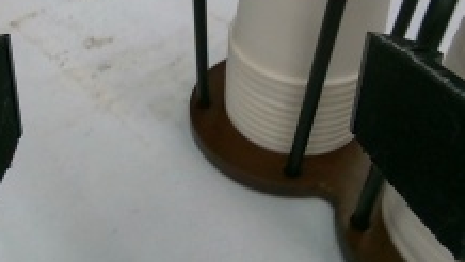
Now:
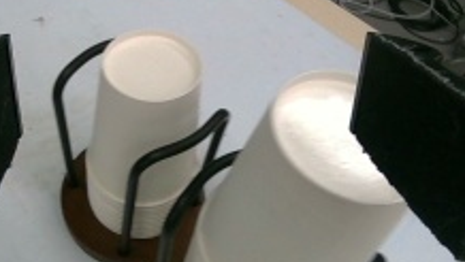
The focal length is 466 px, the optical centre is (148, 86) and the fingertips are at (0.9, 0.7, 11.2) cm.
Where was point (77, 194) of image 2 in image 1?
[213, 115]
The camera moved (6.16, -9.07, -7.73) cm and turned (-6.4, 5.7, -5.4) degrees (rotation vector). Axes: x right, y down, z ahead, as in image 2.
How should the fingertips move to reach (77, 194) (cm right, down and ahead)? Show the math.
Same point in image 1: (213, 115)
Lens distortion: small
Without the rotation = (213, 115) rotated by (6.4, -5.7, 5.4) degrees = (166, 67)
Shift in y = 67 − 194 = -127 px
Pixels from centre = 67 − 86 = -19 px
Depth = (focal length × move down − pixels from centre × move ahead) ÷ shift = (466 × (-9.07) − (-19) × (-7.73)) ÷ (-127) = (-4226.62 − 146.87) ÷ (-127) = -4373.49 ÷ (-127) = 34.4 cm
Right of the camera = (x − centre x) × depth ÷ focal length = (77 − 148) × 34.4 ÷ 466 = -5.2 cm
Down from the camera = (y − centre y) × depth ÷ focal length = (194 − 86) × 34.4 ÷ 466 = 8.0 cm
From the fingertips = (right, down, depth) − fingertips = (-5.2, 8.0, 34.4) − (0.9, 0.7, 11.2) = (-6.1, 7.3, 23.2) cm
If I closed now, would that point be between the fingertips? no
